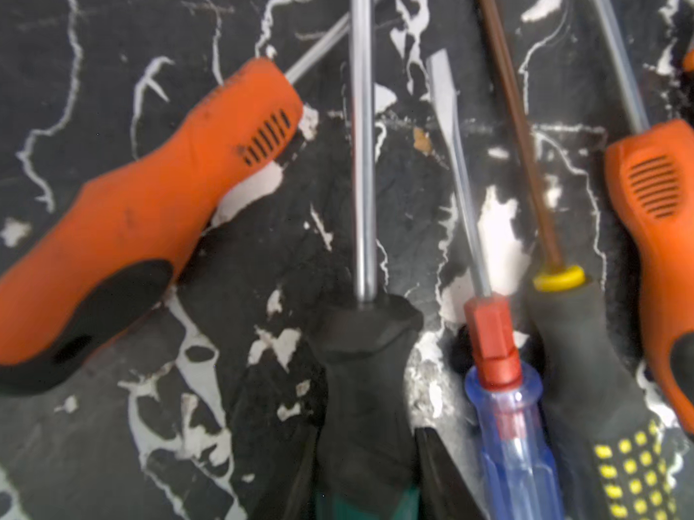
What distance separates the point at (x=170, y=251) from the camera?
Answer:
Around 7.6 centimetres
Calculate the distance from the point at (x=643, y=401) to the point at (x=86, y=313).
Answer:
Around 14.2 centimetres
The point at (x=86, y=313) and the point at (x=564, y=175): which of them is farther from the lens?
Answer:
The point at (x=564, y=175)
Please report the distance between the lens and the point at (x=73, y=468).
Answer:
Around 9.2 centimetres
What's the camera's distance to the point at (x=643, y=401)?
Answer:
Around 8.8 centimetres
